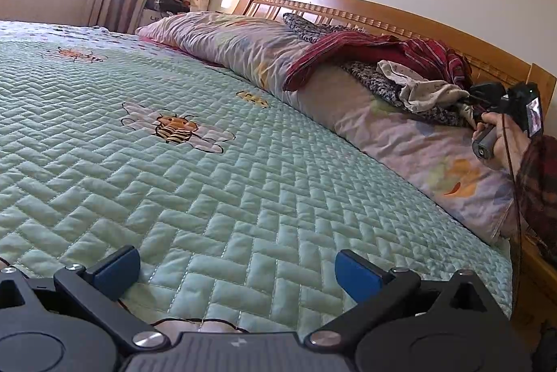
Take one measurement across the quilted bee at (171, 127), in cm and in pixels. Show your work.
Physical size ≈ 11.7 cm
Edge pixels: (125, 117), (226, 140)
Size in the image = √((226 - 125)² + (140 - 117)²) = 104 px
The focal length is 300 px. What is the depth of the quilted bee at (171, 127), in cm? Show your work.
Distance = focal length · physical size / size in the image = 300 · 11.7 / 104 = 33.8 cm
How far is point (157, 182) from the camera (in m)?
0.210
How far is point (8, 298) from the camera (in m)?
0.071
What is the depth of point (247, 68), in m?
0.901
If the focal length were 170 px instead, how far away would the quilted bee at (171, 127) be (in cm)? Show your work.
Distance = focal length · physical size / size in the image = 170 · 11.7 / 104 = 19.1 cm
